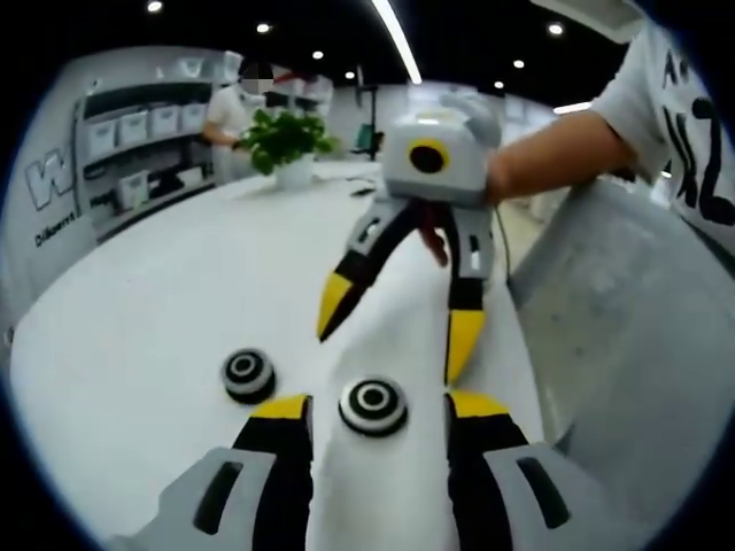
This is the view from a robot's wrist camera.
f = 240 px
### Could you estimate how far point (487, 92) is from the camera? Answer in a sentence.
The depth is 3539 mm.

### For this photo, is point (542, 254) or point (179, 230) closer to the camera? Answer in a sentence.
It looks like point (542, 254) is nearer.

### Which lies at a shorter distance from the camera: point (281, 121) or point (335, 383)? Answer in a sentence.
It's point (335, 383).

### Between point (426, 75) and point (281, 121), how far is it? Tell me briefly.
About 5095 mm, straight-line.

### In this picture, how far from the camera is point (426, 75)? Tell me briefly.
Approximately 3689 mm.

